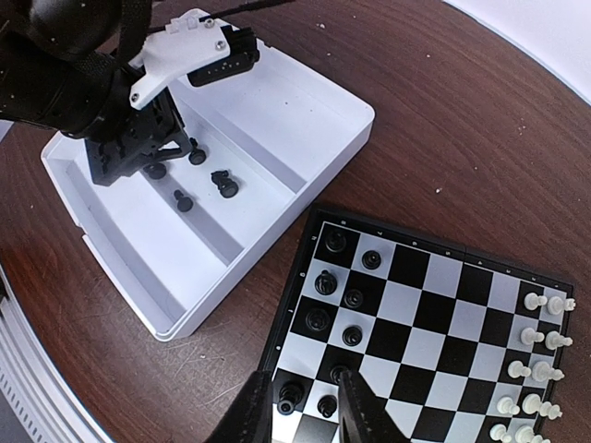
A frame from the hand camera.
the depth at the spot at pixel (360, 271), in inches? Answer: 9.8 inches
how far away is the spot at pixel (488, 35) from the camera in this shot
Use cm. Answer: 33.5 centimetres
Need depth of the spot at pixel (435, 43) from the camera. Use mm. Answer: 332 millimetres
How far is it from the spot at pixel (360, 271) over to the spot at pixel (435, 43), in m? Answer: 0.305 metres
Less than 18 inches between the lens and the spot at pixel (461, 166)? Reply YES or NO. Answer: YES
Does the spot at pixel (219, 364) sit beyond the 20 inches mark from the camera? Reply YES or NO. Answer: NO
